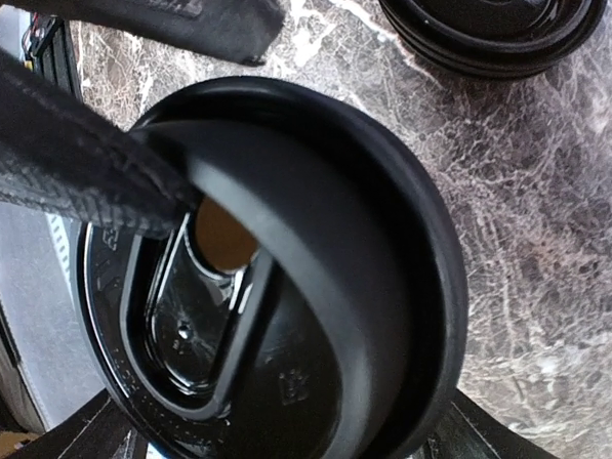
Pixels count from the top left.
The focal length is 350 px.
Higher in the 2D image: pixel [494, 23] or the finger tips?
Pixel [494, 23].

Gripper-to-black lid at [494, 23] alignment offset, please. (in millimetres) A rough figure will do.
75 right; 107 up

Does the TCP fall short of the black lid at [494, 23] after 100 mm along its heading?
No.

